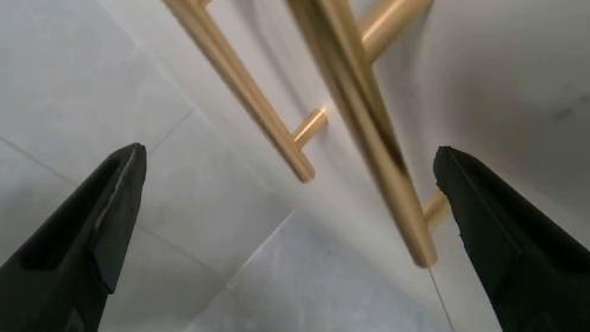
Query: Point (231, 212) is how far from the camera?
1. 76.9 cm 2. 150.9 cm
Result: 1. 76.9 cm
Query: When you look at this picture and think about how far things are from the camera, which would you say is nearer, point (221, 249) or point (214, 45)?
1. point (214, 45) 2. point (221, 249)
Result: 1. point (214, 45)
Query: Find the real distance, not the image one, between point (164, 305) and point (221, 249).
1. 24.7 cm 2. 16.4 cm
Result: 2. 16.4 cm
